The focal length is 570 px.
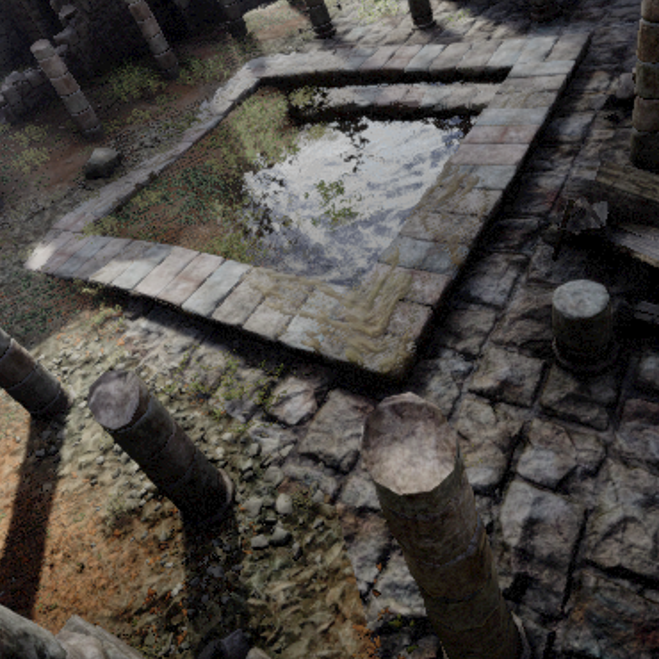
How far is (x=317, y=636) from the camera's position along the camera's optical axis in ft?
18.9

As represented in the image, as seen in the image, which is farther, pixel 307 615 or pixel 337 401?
pixel 337 401

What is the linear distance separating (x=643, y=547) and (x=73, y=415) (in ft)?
24.5

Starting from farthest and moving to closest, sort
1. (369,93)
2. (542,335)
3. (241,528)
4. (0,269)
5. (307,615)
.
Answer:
(369,93) → (0,269) → (542,335) → (241,528) → (307,615)

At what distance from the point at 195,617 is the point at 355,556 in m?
1.74

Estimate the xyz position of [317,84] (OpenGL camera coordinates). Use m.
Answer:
(-0.32, 6.74, -14.97)

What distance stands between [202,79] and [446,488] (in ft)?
54.8

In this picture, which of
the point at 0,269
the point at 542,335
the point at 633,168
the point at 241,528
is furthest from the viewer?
the point at 0,269

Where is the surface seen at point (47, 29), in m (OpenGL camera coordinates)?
(-9.81, 10.46, -18.79)

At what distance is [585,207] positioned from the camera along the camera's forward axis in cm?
741

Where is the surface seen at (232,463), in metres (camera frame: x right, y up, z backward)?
(-1.22, -1.65, -7.39)

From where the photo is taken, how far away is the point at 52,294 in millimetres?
11260

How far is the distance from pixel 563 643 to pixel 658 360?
126 inches

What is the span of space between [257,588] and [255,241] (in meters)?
6.44

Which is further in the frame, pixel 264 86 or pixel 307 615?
pixel 264 86

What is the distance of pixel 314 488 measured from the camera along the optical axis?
6810mm

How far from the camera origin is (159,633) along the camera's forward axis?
242 inches

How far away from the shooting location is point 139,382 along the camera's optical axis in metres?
5.69

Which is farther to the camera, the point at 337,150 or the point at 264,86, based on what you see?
the point at 264,86

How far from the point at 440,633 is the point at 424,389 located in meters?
3.32

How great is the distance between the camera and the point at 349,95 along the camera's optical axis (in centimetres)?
1446

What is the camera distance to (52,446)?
8266 millimetres

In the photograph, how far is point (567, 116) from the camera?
1030cm
